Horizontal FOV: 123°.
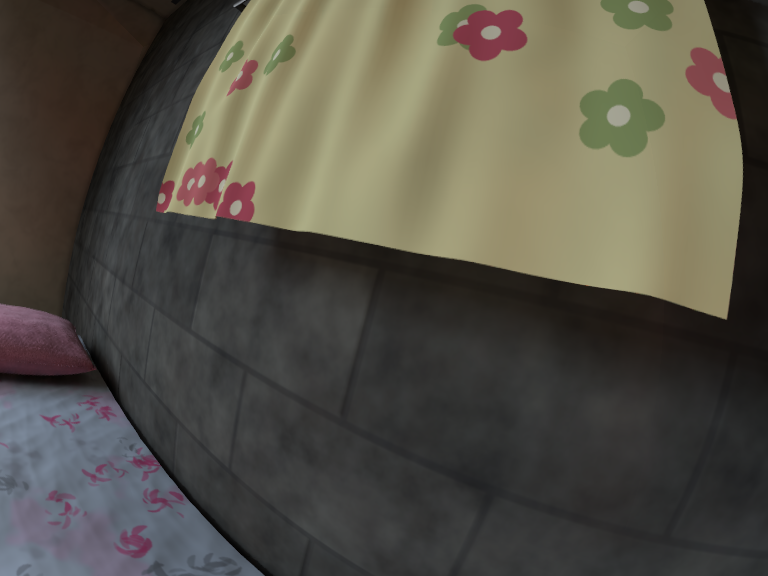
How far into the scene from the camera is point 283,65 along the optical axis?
0.35 metres

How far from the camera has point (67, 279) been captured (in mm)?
1529

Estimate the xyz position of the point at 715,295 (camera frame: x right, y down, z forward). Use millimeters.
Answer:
(183, 4, 136)

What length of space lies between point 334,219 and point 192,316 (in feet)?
1.65

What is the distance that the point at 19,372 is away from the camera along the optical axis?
597mm

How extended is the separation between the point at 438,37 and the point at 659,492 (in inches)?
18.27

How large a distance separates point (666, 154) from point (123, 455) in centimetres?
97.3

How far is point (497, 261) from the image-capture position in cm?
20.4

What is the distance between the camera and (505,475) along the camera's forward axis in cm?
31.5

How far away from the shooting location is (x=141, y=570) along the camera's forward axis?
325 mm

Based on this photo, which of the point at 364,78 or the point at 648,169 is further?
the point at 364,78

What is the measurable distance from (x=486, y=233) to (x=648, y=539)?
1.143 ft

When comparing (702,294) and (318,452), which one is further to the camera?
(318,452)

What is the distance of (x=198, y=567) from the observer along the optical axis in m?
0.39

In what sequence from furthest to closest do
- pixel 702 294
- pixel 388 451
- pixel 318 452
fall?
pixel 318 452 > pixel 388 451 > pixel 702 294

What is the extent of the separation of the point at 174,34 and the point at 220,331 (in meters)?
1.70

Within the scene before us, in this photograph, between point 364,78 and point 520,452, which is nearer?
point 364,78

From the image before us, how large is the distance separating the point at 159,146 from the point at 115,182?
0.48 m

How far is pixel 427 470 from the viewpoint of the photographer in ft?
1.17

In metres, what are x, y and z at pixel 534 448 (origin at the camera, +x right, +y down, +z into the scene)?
(0.148, 0.158, 0.306)

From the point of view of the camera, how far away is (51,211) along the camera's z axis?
1377 millimetres

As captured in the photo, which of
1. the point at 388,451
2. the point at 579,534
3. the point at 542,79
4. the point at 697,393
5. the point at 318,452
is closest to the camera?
the point at 542,79

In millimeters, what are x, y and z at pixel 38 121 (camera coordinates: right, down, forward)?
(-1919, -925, 1153)
